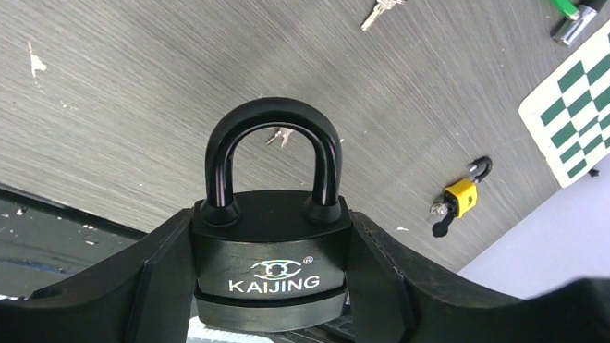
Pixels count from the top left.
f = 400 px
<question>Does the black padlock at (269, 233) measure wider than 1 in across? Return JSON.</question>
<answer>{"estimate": true}</answer>
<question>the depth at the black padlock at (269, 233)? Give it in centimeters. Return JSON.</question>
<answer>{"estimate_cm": 12.7}</answer>
